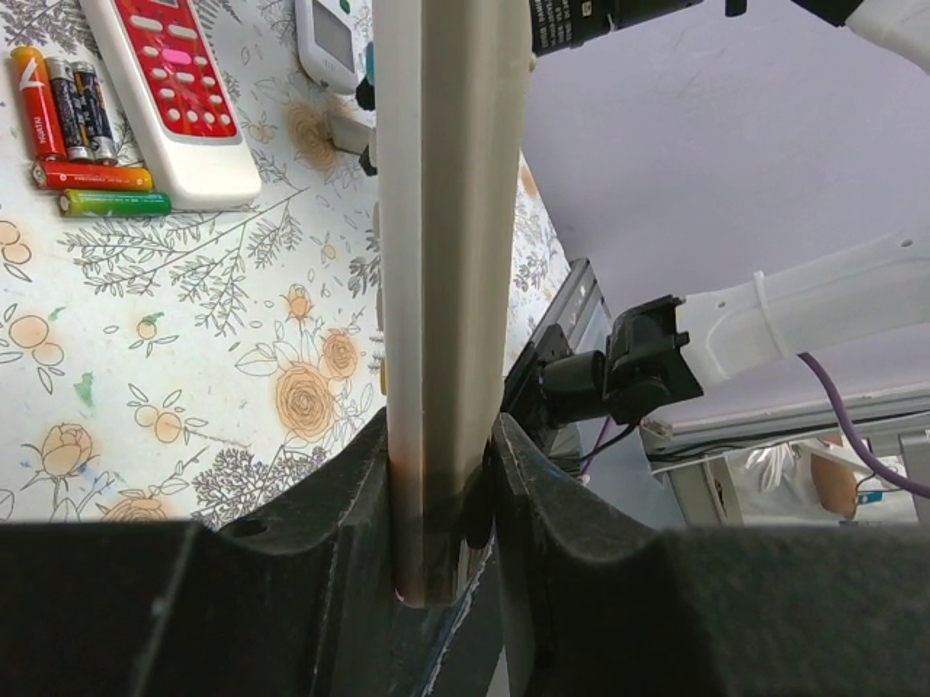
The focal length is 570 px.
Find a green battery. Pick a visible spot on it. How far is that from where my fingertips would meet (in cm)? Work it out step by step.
Where the fingertips would meet: at (448, 422), depth ≈ 14.9 cm
Green battery: at (79, 204), depth ≈ 21.6 cm
Ahead = object depth − fingertip depth = 21.6 − 14.9 = 6.7 cm
Right of the fingertips ≈ -14.2 cm
Down from the fingertips ≈ -7.5 cm
Distance = √(ahead² + right² + down²) = √(6.7² + (-14.2)² + (-7.5)²) = 17.4 cm
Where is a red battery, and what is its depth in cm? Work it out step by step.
Pixel: (31, 71)
Edges: (24, 47), (52, 158)
Size in the image = √((52 − 24)² + (158 − 47)²) = 114 px
Actual size ≈ 4.4 cm
Distance = focal length × actual size / size in the image = 570 × 4.4 / 114 = 22.0 cm
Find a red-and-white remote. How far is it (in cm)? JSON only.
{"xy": [156, 54], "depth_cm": 25.2}
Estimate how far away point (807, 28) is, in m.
0.571
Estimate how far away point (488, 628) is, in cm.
38.7
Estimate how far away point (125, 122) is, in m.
0.251
